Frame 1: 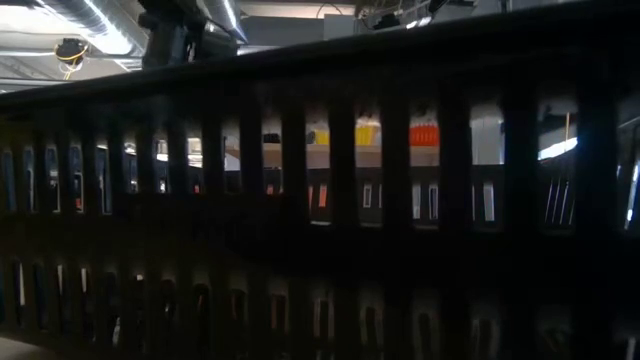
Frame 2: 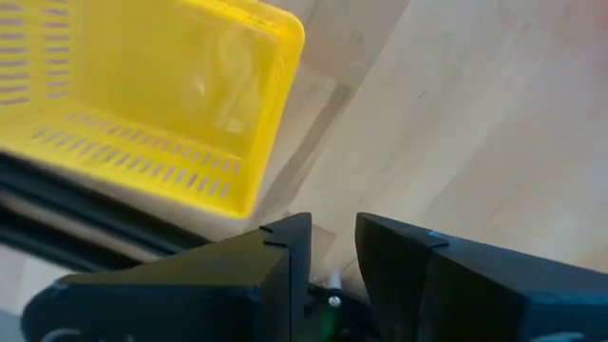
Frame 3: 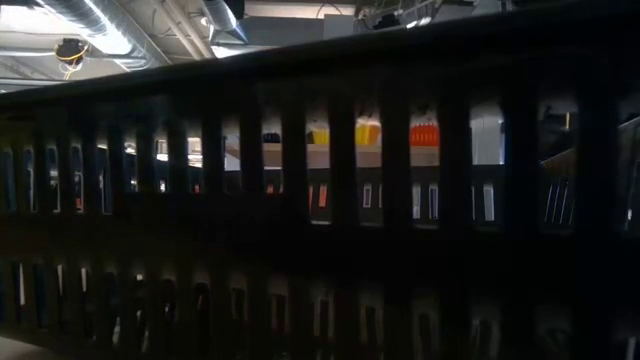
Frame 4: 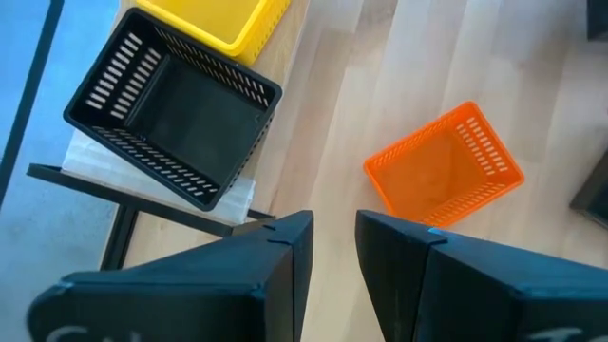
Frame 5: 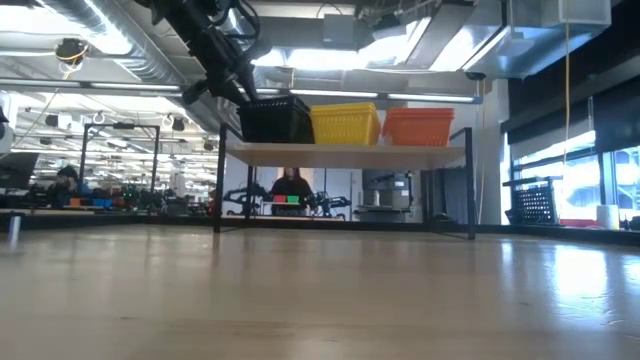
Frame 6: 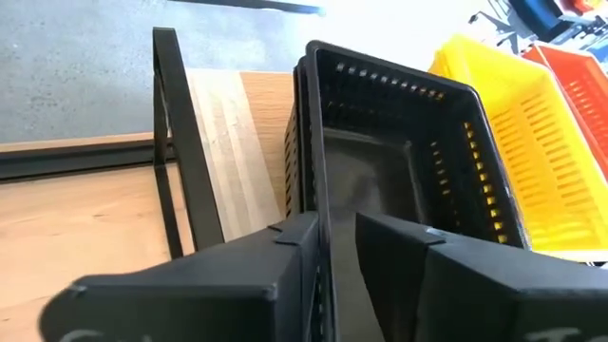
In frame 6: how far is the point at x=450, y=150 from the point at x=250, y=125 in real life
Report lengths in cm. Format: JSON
{"result_cm": 14.7}

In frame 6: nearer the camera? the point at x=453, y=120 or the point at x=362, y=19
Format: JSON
{"result": "point at x=453, y=120"}

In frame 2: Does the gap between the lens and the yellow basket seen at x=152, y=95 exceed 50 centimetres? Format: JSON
{"result": false}

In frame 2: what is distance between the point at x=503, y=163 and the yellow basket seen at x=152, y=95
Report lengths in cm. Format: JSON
{"result_cm": 24.7}

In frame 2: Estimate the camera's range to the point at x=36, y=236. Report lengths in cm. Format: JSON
{"result_cm": 24.0}

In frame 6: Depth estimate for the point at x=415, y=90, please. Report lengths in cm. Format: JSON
{"result_cm": 20.3}

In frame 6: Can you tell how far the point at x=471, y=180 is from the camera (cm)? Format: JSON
{"result_cm": 20.0}

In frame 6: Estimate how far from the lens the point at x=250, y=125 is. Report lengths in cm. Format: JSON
{"result_cm": 23.6}

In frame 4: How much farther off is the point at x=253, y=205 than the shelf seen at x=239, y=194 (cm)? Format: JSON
{"result_cm": 14.7}

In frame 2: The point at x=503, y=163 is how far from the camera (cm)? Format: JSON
{"result_cm": 21.3}

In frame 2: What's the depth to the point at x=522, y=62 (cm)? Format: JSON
{"result_cm": 18.4}

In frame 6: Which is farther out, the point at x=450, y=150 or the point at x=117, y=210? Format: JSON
{"result": "point at x=117, y=210"}

